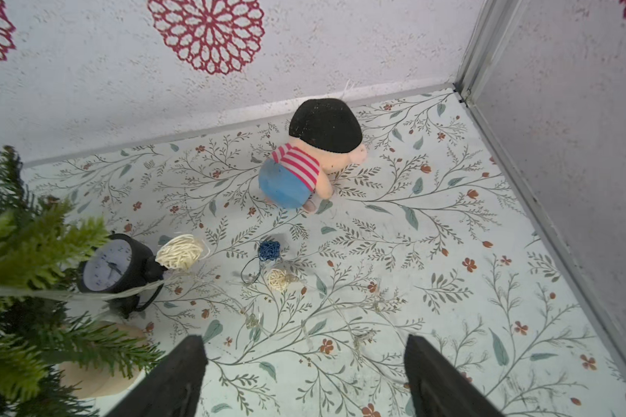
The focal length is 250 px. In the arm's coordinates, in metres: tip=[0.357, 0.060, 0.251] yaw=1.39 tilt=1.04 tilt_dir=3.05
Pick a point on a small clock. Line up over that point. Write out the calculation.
Small clock: pixel (113, 268)
Where the gripper would land: (337, 371)
Error right in the image ≈ -0.305 m
Error up in the image ≈ 0.114 m
Image right, in the arm's axes = (cos(yaw), sin(yaw)) = (cos(1.39), sin(1.39)) = (0.180, 0.984)
Image up, in the arm's axes = (-sin(yaw), cos(yaw)) = (-0.984, 0.180)
Move = error right · image right + error up · image up = -0.305 · (0.180, 0.984) + 0.114 · (-0.984, 0.180) = (-0.167, -0.280) m
New position = tip + move = (0.357, 0.060) + (-0.167, -0.280) = (0.190, -0.220) m
Length of the move = √((-0.167)² + (-0.280)²) = 0.326 m
Lined up before moving (within 0.02 m)? 0.326 ≥ 0.02, so no
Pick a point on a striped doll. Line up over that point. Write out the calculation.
Striped doll: pixel (298, 170)
Where the gripper would land: (337, 371)
Error right in the image ≈ -0.037 m
Error up in the image ≈ 0.222 m
Image right, in the arm's axes = (cos(yaw), sin(yaw)) = (cos(1.39), sin(1.39)) = (0.180, 0.984)
Image up, in the arm's axes = (-sin(yaw), cos(yaw)) = (-0.984, 0.180)
Move = error right · image right + error up · image up = -0.037 · (0.180, 0.984) + 0.222 · (-0.984, 0.180) = (-0.225, 0.004) m
New position = tip + move = (0.357, 0.060) + (-0.225, 0.004) = (0.132, 0.064) m
Length of the move = √((-0.225)² + 0.004²) = 0.225 m
Lined up before moving (within 0.02 m)? 0.225 ≥ 0.02, so no
